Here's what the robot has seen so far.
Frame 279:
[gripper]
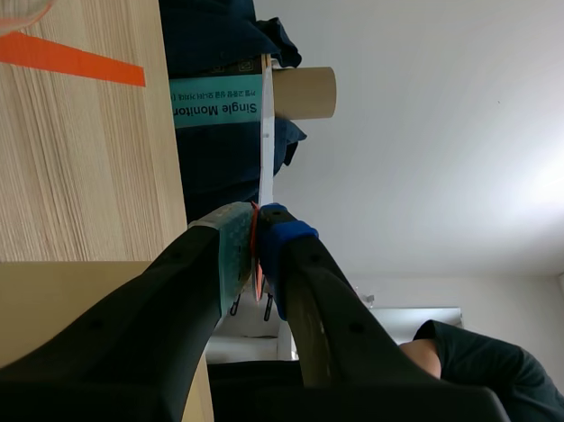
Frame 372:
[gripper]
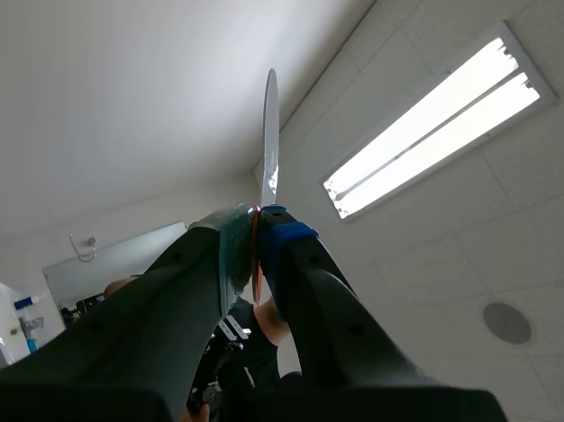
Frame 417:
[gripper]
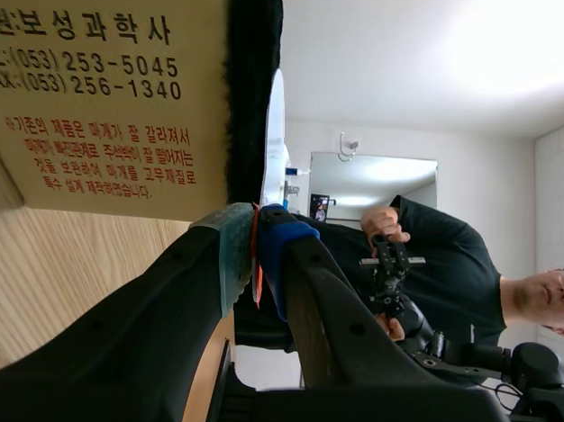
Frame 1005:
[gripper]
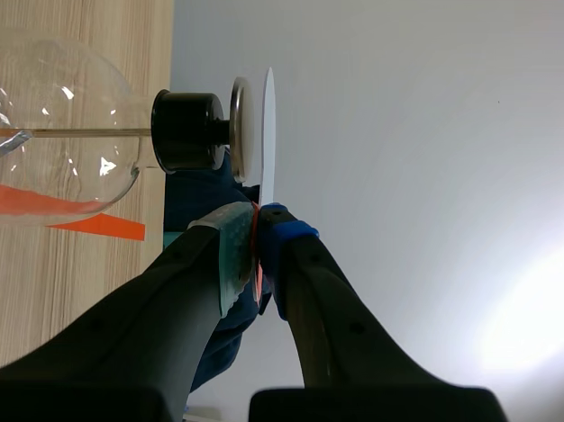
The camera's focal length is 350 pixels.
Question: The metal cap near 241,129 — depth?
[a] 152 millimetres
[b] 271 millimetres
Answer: [a]

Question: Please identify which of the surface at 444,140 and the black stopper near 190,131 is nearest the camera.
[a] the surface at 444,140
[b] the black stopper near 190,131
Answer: [b]

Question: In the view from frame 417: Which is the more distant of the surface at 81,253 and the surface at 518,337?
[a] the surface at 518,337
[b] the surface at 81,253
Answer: [a]

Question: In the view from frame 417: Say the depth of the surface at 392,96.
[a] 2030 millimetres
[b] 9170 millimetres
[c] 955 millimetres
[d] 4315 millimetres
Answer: [a]

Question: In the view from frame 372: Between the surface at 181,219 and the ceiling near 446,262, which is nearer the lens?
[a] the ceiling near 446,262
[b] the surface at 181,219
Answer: [a]

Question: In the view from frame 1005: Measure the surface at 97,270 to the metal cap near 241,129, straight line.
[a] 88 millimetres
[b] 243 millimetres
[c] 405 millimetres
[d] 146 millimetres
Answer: [b]

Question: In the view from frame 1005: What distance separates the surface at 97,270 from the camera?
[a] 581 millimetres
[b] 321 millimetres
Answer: [b]

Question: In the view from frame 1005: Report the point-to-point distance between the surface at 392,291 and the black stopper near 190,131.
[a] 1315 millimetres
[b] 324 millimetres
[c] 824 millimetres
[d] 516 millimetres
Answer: [a]

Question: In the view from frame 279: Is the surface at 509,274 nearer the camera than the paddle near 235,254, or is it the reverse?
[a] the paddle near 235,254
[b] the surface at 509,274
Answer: [a]

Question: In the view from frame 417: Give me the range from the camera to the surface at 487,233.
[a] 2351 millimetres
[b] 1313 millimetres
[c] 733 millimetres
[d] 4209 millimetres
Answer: [a]

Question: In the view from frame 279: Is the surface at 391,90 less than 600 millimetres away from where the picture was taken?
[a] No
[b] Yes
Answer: [a]

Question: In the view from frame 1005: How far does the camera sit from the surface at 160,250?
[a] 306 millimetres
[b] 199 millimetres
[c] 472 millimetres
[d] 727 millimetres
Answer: [c]

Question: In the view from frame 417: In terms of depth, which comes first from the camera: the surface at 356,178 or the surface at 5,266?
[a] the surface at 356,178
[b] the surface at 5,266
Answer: [b]

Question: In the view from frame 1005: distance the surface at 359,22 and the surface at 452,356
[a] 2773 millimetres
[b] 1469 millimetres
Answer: [b]

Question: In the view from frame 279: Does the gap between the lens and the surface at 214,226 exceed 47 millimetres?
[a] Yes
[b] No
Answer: [a]

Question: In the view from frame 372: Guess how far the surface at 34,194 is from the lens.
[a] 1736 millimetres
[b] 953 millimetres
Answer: [a]

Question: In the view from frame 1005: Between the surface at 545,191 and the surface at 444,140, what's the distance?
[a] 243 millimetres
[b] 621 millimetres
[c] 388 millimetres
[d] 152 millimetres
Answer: [c]

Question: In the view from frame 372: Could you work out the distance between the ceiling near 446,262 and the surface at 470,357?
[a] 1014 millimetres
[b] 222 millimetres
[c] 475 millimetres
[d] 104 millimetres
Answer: [c]

